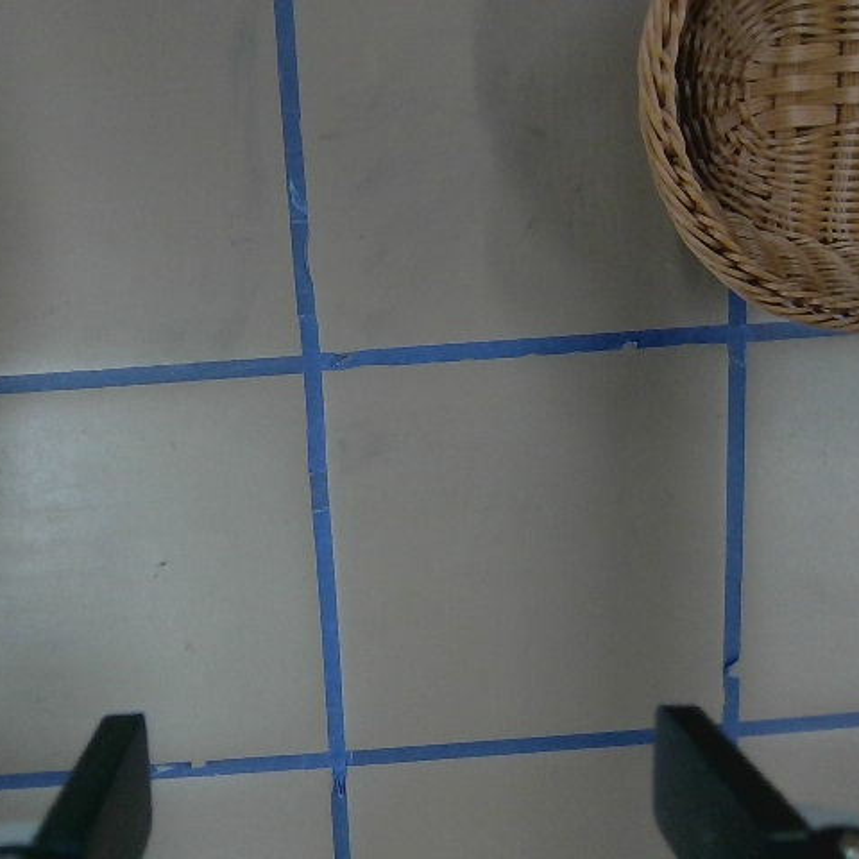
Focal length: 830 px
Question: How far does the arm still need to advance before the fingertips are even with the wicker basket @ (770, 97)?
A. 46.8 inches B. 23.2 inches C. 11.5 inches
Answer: C

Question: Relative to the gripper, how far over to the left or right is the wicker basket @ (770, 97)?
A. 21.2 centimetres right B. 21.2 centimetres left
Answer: A

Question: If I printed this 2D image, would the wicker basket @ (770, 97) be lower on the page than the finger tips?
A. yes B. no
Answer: B

